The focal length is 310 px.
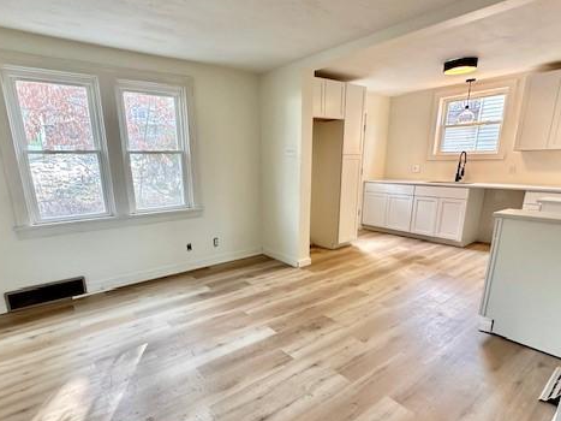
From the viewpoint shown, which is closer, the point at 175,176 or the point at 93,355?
the point at 93,355

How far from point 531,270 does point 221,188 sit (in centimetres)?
317

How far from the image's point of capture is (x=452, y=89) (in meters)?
5.52

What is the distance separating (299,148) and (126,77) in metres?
2.03

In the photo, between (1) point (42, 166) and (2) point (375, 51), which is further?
(2) point (375, 51)

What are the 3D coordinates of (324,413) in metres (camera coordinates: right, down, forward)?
(0.24, 1.14, 1.65)

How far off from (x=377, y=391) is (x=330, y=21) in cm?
278

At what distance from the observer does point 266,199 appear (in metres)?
4.43

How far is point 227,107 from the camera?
4.00m

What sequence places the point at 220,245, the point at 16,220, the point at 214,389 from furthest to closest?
1. the point at 220,245
2. the point at 16,220
3. the point at 214,389

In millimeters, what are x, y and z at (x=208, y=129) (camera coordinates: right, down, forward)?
(-913, -971, 3841)

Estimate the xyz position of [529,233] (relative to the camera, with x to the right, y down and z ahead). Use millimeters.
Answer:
(1752, 189, 2365)

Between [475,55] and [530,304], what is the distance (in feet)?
9.58

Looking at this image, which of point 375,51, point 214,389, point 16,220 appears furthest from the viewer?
point 375,51

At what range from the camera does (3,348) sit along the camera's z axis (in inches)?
82.8

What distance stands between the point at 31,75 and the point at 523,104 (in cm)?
587

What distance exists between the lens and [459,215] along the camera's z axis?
494cm

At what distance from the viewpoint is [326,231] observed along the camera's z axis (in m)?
5.01

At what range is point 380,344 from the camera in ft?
7.66

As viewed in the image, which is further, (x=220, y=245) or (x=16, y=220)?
(x=220, y=245)

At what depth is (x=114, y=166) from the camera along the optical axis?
315 cm

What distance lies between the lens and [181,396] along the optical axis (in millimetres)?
1725

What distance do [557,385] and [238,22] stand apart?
3.38 m
